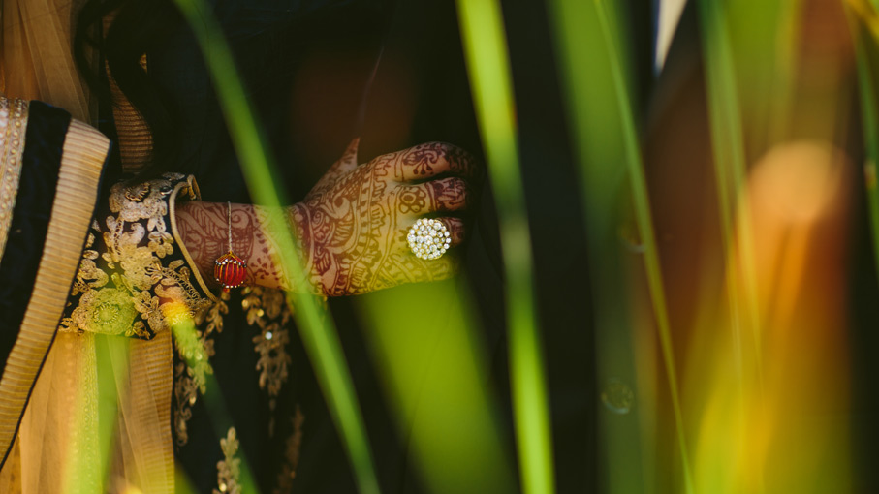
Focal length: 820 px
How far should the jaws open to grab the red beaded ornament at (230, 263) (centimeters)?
2.0 centimeters
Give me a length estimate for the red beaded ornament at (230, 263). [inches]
2.3 inches
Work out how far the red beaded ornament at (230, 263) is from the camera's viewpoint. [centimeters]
55.0 centimeters
